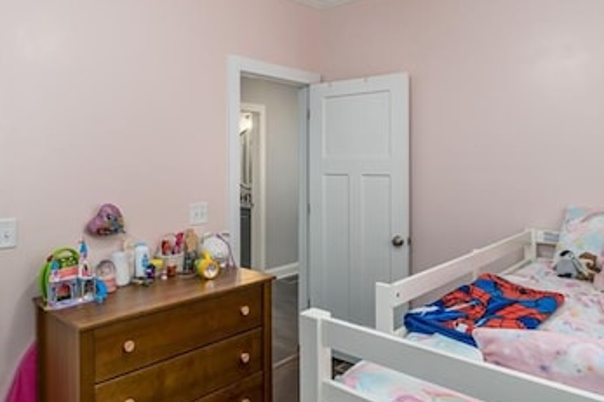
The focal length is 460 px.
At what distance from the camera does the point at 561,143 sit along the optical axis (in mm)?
2550

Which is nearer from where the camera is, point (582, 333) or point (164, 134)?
point (582, 333)

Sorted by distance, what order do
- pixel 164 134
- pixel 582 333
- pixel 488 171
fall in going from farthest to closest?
pixel 488 171, pixel 164 134, pixel 582 333

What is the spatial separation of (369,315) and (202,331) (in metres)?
1.42

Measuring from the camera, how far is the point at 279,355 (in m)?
3.30

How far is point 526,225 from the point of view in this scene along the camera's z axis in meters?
2.69

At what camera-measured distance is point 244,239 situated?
17.6 ft

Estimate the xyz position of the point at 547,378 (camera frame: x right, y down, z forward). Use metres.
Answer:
(0.49, 0.35, 1.03)

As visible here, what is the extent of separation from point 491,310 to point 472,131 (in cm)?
135

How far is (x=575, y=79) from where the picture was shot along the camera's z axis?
248 cm

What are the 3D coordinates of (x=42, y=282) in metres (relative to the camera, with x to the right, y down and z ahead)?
(-1.09, 0.34, 1.83)

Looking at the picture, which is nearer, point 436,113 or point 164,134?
point 164,134

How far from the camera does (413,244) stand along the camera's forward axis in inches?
121

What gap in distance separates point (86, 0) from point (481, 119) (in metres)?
2.25

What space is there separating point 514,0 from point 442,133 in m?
0.83

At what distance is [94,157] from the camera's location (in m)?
2.05

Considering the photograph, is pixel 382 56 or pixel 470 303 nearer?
pixel 470 303

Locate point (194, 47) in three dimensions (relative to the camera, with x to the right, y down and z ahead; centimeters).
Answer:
(-62, -88, 246)

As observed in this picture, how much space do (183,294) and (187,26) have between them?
4.78 feet

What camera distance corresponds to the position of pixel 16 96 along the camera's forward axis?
1.75 metres

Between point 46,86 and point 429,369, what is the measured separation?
1.81 m

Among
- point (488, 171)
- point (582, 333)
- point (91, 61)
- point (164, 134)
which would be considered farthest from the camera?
point (488, 171)

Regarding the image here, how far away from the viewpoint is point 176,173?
7.96ft
